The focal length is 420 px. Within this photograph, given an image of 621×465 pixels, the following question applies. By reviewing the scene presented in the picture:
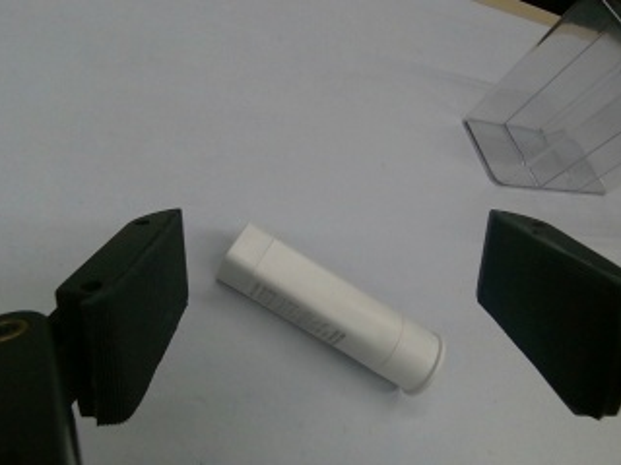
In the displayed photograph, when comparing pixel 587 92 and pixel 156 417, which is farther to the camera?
pixel 587 92

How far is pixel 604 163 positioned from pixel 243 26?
24.9 cm

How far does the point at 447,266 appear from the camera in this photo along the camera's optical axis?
0.221m

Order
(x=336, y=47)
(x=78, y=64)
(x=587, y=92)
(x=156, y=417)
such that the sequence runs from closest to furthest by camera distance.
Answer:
(x=156, y=417)
(x=78, y=64)
(x=587, y=92)
(x=336, y=47)

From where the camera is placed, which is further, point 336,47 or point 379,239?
point 336,47

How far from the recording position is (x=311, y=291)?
15.6cm

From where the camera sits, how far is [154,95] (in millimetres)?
198

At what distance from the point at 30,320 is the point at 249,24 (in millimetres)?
235

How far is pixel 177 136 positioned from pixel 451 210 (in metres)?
0.155

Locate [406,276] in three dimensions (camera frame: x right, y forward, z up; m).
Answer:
(0.047, 0.206, -0.021)

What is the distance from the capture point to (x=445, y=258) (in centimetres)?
22.2

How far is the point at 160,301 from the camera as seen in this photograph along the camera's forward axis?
8.6cm

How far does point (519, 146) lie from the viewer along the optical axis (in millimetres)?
275

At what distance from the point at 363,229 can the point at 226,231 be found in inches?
2.75

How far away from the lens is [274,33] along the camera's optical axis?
0.850ft

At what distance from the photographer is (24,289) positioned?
136 mm

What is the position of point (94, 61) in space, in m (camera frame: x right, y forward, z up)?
(-0.100, 0.193, 0.080)
